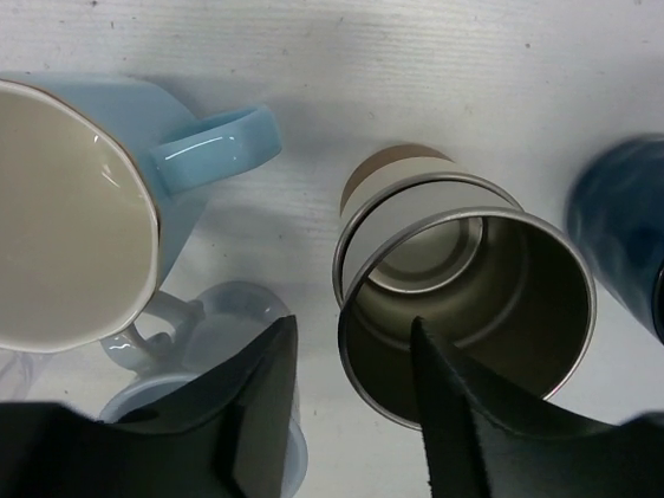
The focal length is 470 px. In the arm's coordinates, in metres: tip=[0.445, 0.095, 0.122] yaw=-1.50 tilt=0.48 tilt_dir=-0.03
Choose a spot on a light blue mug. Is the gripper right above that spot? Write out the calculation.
Light blue mug: at (54, 156)
Where the gripper would land: (349, 297)
Error right in the picture ≈ -0.103 m
Error up in the picture ≈ 0.038 m
Picture right, in the arm's axes = (cos(yaw), sin(yaw)) = (cos(-1.50), sin(-1.50)) = (0.071, -0.997)
Picture up, in the arm's axes = (-sin(yaw), cos(yaw)) = (0.997, 0.071)
Move = error right × picture right + error up × picture up = -0.103 × (0.071, -0.997) + 0.038 × (0.997, 0.071) = (0.031, 0.105) m
New position = tip + move = (0.445, 0.095) + (0.031, 0.105) = (0.476, 0.200) m
Distance to move = √(0.031² + 0.105²) = 0.109 m
Lined up (within 0.02 m)? 0.109 ≥ 0.02, so no
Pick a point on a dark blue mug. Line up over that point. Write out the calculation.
Dark blue mug: at (645, 205)
Where the gripper would land: (349, 297)
Error right in the picture ≈ 0.127 m
Error up in the picture ≈ 0.013 m
Picture right, in the arm's axes = (cos(yaw), sin(yaw)) = (cos(-1.50), sin(-1.50)) = (0.071, -0.997)
Picture up, in the arm's axes = (-sin(yaw), cos(yaw)) = (0.997, 0.071)
Move = error right × picture right + error up × picture up = 0.127 × (0.071, -0.997) + 0.013 × (0.997, 0.071) = (0.022, -0.126) m
New position = tip + move = (0.445, 0.095) + (0.022, -0.126) = (0.467, -0.031) m
Distance to move = √(0.022² + (-0.126)²) = 0.128 m
Lined up to begin with (within 0.02 m)? 0.128 ≥ 0.02, so no
